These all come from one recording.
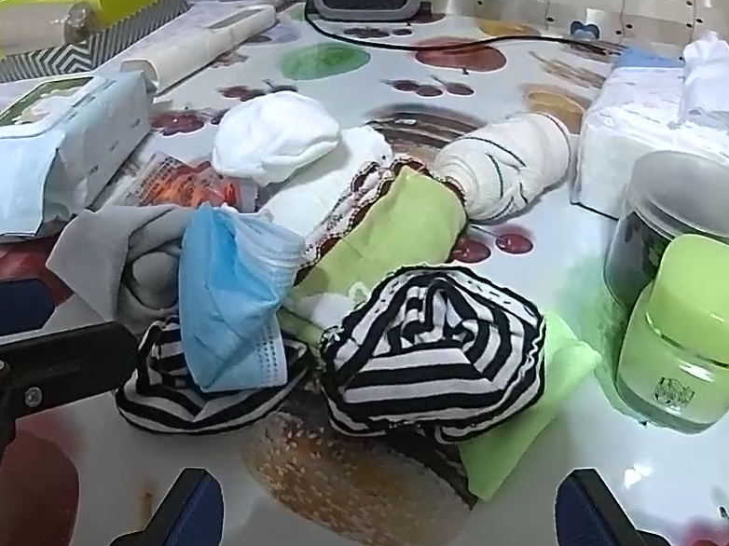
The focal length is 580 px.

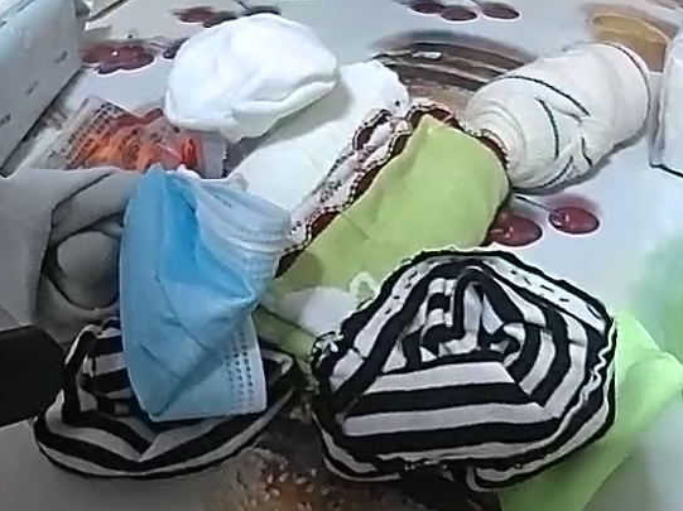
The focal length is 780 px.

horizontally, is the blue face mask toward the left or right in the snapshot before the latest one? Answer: left
